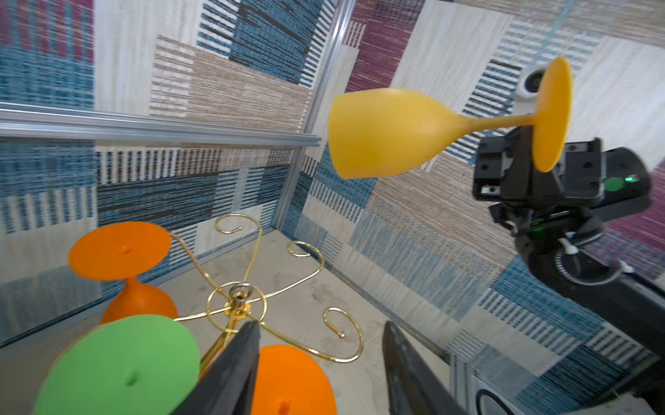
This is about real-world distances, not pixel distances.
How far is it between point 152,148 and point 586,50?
2.902ft

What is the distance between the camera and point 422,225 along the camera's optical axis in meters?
0.700

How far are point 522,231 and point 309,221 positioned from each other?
678 mm

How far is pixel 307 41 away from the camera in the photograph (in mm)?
639

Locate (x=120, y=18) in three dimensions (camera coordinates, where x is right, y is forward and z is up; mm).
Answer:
(-277, 325, 239)

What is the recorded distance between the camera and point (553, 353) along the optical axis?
0.601 metres

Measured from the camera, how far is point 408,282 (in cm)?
75.6

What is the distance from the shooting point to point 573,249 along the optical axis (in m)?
0.270

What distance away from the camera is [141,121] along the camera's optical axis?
35.5 centimetres

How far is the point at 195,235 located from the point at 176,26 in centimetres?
46.5

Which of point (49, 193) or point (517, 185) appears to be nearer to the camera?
point (517, 185)

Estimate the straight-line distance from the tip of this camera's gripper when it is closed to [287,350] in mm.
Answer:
113

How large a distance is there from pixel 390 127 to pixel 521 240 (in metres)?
0.270

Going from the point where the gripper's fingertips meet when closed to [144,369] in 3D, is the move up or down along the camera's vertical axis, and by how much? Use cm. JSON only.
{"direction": "down", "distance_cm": 4.9}

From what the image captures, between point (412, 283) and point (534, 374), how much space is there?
0.361 meters

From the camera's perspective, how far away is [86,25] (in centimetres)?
30.3

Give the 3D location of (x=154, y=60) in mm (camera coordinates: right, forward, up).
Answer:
(-270, 383, 217)

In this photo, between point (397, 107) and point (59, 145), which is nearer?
point (397, 107)

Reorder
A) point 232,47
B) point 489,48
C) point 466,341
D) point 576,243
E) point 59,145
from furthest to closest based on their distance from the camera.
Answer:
point 466,341 > point 489,48 > point 232,47 > point 59,145 > point 576,243

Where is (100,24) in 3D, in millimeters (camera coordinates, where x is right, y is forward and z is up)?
(-294, 312, 222)

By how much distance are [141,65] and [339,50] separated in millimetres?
548

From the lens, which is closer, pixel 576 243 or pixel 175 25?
pixel 576 243

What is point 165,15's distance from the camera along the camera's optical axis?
14.26 inches

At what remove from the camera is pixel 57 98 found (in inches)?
12.48

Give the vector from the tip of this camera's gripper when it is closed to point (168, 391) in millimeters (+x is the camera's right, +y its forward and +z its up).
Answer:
(-91, 48, -59)

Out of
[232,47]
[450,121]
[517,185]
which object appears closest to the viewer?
[450,121]

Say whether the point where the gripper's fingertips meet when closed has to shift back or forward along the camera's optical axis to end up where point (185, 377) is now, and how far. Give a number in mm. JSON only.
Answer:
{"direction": "forward", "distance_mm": 57}
